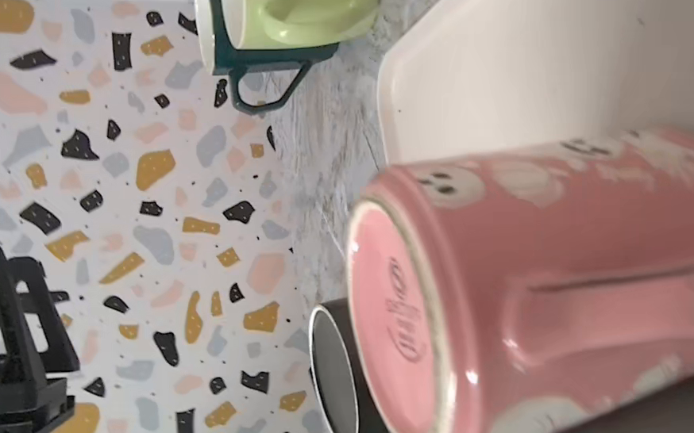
### Measure the surface at (236, 91) to the surface at (71, 250), straight line.
Estimated: 16.7 in.

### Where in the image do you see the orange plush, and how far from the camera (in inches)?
I can't find the orange plush in this picture.

